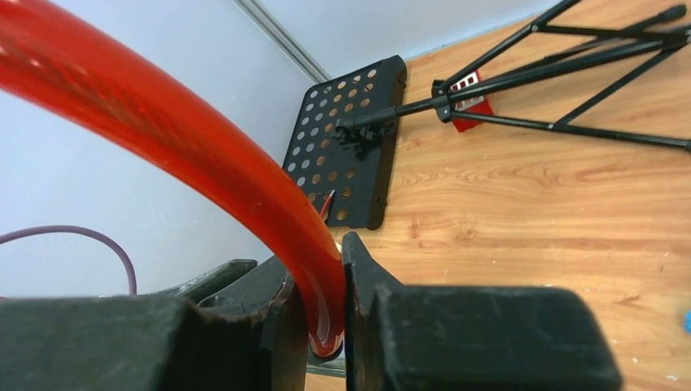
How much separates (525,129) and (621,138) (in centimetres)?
13.2

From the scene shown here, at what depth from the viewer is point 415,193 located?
60.7cm

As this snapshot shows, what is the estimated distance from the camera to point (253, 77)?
2.669ft

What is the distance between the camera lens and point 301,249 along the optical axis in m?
0.076

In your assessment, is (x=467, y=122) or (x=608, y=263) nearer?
(x=608, y=263)

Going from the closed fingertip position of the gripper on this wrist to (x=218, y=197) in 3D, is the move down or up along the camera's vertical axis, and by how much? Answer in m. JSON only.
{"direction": "up", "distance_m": 0.017}

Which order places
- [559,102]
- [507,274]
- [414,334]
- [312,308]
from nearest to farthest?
1. [414,334]
2. [312,308]
3. [507,274]
4. [559,102]

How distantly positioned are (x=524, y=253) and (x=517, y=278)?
0.109 ft

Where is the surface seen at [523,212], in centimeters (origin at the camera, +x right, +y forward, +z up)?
(24.7, 47.4, -2.5)

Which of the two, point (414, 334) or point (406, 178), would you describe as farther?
point (406, 178)

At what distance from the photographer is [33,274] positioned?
0.509 metres

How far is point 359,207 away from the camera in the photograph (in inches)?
24.25

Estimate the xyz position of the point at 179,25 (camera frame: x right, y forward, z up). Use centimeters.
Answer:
(-32.3, 69.0, 33.4)

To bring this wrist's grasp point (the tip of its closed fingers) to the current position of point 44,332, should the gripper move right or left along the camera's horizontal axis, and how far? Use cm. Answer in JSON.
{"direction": "left", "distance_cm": 2.2}

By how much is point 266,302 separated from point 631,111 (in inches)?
21.94

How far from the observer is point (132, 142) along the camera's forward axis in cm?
5.3

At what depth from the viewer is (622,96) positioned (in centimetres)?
46.4

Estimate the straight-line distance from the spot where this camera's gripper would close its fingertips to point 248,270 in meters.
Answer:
0.049

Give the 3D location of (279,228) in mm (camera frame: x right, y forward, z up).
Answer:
(-13, 71, -7)

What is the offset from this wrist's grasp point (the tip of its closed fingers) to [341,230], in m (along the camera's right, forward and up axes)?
(0.006, 0.502, -0.051)

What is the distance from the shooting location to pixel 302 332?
10.5cm

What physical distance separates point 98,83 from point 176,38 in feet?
2.488

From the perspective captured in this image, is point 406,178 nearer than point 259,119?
Yes

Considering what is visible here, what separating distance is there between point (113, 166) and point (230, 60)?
0.336 m

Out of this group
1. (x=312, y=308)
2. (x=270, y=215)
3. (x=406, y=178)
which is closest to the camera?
(x=270, y=215)

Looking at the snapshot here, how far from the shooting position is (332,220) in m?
0.641

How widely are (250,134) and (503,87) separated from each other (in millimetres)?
535
